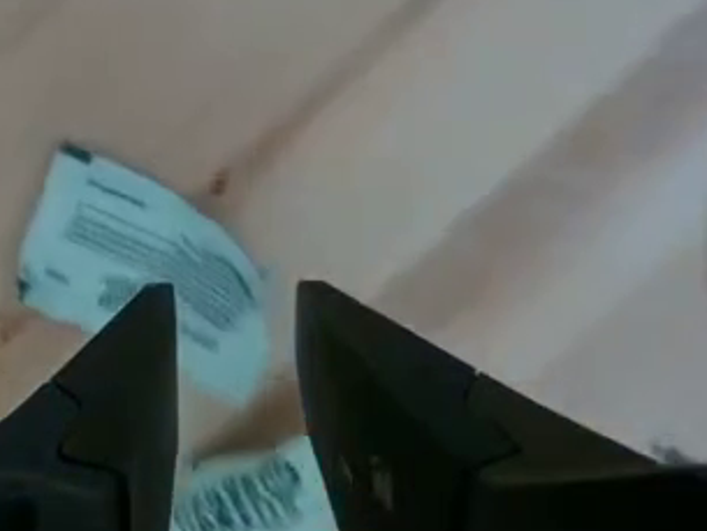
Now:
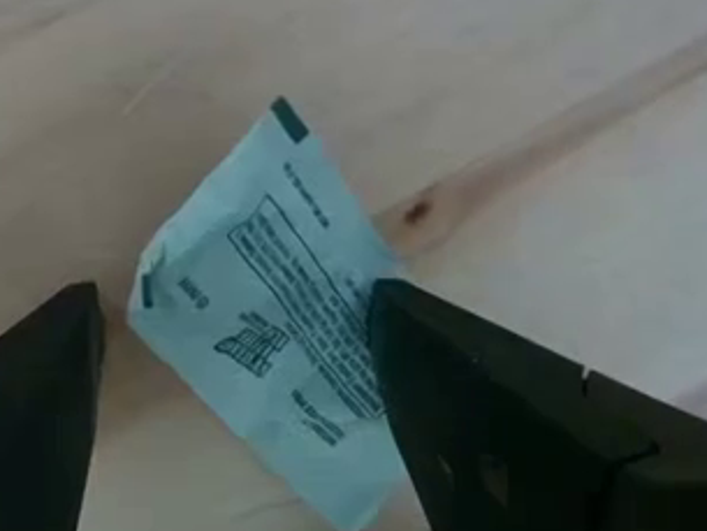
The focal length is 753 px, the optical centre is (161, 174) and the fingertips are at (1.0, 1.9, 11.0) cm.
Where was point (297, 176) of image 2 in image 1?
[103, 185]
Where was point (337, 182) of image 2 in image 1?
[144, 181]
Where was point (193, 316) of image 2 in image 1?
[65, 289]
